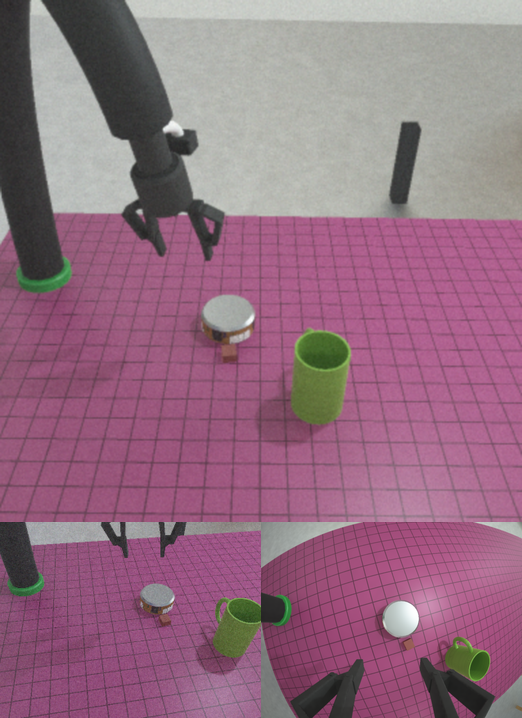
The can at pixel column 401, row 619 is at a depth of 277 millimeters.
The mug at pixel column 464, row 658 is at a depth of 240 millimeters.
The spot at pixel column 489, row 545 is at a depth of 372 millimeters.
